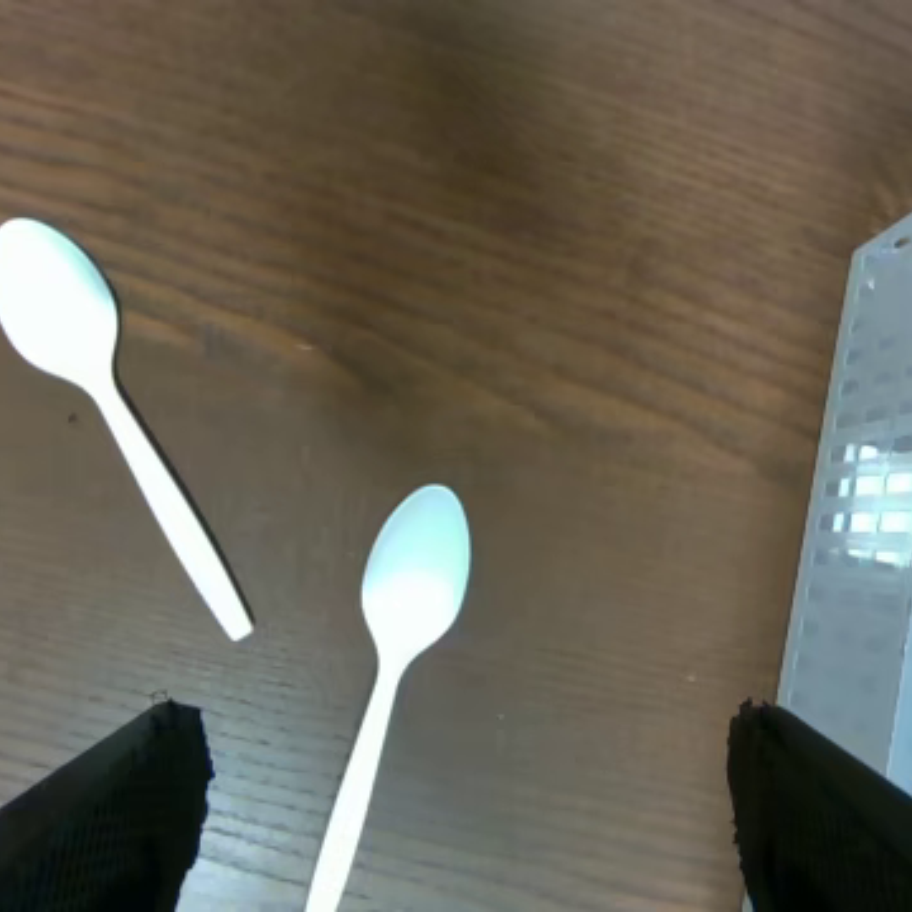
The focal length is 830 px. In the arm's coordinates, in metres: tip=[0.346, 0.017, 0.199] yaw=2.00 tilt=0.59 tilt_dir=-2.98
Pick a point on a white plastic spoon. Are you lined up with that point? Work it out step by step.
White plastic spoon: at (44, 282)
Where the gripper would land: (353, 608)
Error right in the image ≈ -0.113 m
Error up in the image ≈ 0.114 m
Image right, in the arm's axes = (cos(yaw), sin(yaw)) = (cos(2.00), sin(2.00)) = (-0.416, 0.909)
Image up, in the arm's axes = (-sin(yaw), cos(yaw)) = (-0.909, -0.416)
Move = error right * image right + error up * image up = -0.113 * (-0.416, 0.909) + 0.114 * (-0.909, -0.416) = (-0.057, -0.150) m
Goal = tip + move = (0.346, 0.017) + (-0.057, -0.150) = (0.289, -0.133) m
Distance to move = sqrt((-0.057)^2 + (-0.150)^2) = 0.160 m
Lined up (within 0.02 m)? 0.160 >= 0.02, so no
